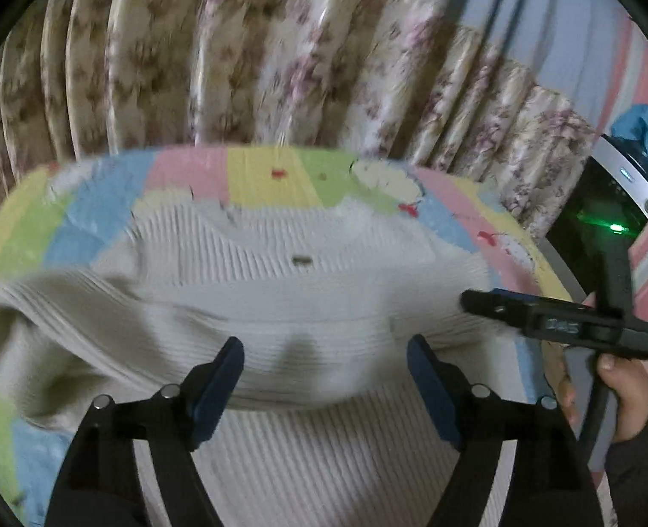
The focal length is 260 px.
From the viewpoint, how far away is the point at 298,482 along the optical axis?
4.49 inches

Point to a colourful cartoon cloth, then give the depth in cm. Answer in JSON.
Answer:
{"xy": [264, 178], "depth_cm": 33.5}

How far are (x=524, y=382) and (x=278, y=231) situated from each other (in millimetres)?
319

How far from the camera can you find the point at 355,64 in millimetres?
514

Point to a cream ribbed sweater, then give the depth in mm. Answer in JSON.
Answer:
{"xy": [306, 311], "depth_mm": 204}

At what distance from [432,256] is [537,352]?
7.72 inches

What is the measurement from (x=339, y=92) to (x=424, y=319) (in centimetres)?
59.3

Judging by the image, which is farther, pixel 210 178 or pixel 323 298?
pixel 210 178

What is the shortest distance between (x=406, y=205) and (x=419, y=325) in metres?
0.22

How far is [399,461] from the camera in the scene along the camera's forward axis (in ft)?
0.44

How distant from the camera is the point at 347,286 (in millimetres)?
232

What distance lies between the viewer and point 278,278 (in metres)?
0.22

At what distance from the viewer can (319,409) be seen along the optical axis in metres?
0.15

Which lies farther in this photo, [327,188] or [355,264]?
[327,188]

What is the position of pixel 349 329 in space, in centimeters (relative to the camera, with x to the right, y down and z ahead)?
(2.0, 5.2, 20.1)

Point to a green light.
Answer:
[612,227]

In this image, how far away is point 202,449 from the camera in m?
0.11

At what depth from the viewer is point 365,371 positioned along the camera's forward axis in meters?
0.18

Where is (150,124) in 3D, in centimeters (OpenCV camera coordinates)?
(-41.8, -33.7, 46.4)

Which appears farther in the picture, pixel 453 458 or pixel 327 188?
pixel 327 188
